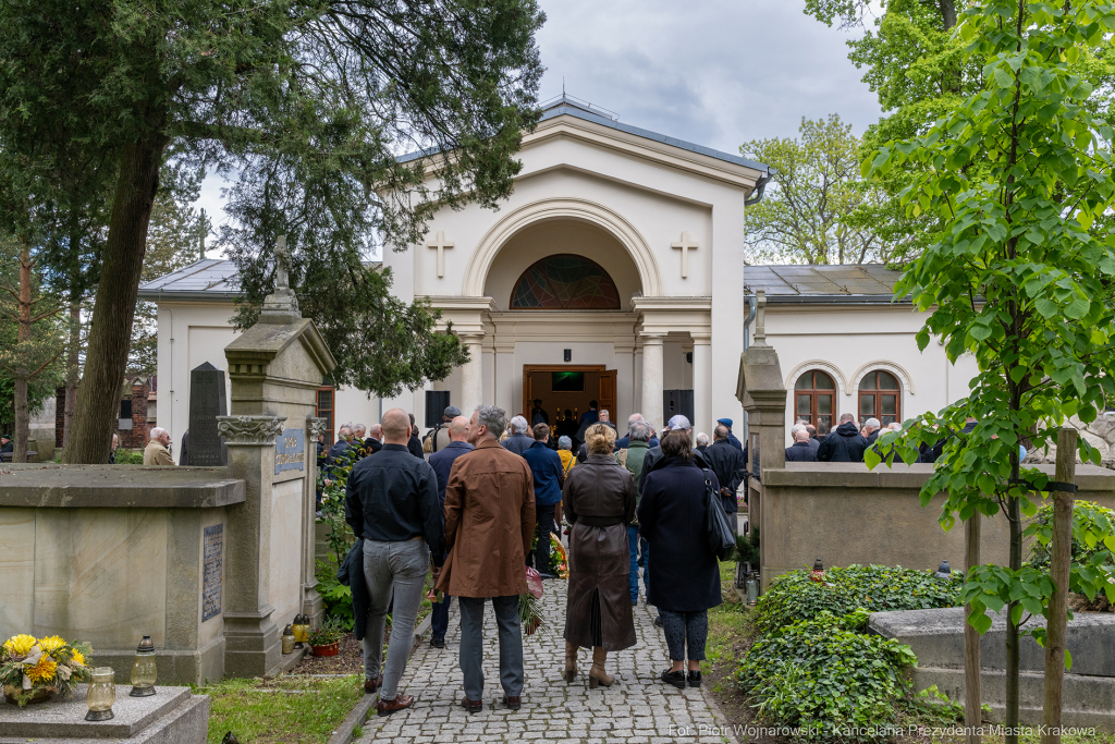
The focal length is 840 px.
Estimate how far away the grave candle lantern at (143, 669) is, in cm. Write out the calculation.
Endpoints: (146, 634), (142, 696)
Real span ~ 28.2 cm
Span in the image = sqrt((146 - 142)**2 + (696 - 634)**2) = 62 px
Distance from the camera = focal length * real span / span in the image = 840 * 28.2 / 62 = 382.1 cm
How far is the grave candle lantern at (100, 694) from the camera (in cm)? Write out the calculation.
Endpoints: (102, 666), (98, 721)
Real span ~ 22.6 cm
Span in the image = sqrt((102 - 98)**2 + (721 - 666)**2) = 55 px
Distance from the camera = focal length * real span / span in the image = 840 * 22.6 / 55 = 345.2 cm
